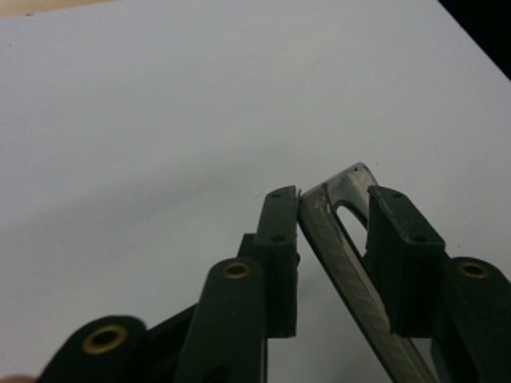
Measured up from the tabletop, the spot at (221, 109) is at 0.000 metres.
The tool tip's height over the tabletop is 0.113 metres.
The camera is 0.209 metres above the tabletop.
